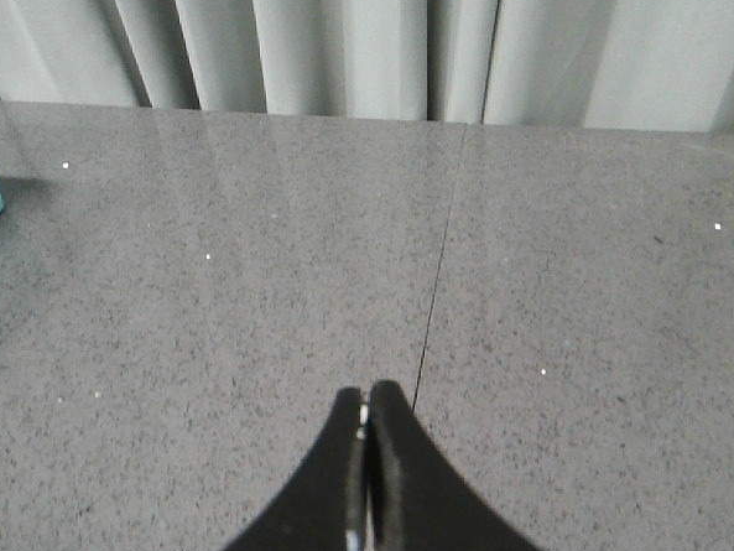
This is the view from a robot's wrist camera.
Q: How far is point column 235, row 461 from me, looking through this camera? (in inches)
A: 14.1
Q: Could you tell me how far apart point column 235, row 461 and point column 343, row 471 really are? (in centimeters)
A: 29.6
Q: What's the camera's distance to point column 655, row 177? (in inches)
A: 21.9
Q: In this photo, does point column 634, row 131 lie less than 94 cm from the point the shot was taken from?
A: Yes.
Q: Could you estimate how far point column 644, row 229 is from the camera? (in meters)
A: 0.500
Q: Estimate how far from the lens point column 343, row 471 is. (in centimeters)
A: 8.3
